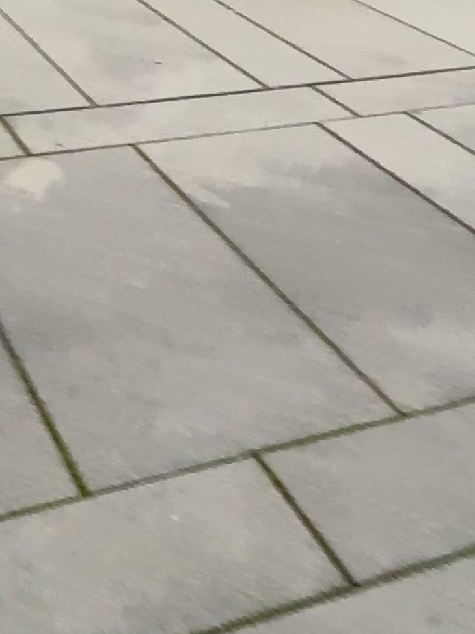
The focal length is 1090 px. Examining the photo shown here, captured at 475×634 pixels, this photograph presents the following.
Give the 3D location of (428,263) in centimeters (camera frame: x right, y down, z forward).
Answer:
(54, -15, 309)

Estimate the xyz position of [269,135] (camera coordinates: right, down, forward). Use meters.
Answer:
(0.12, -0.65, 3.87)

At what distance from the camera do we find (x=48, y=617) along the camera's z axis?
188 centimetres

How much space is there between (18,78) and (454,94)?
1758 mm

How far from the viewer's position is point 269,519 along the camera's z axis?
213cm

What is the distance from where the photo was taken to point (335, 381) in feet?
8.40

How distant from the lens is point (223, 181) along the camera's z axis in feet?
11.5

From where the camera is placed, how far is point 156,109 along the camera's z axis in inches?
158

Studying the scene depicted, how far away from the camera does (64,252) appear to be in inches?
119

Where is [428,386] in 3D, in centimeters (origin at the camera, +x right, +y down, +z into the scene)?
(44, 16, 257)

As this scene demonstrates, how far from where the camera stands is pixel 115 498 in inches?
84.6

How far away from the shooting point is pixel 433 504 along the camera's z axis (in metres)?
2.20

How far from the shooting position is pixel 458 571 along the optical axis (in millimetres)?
2047
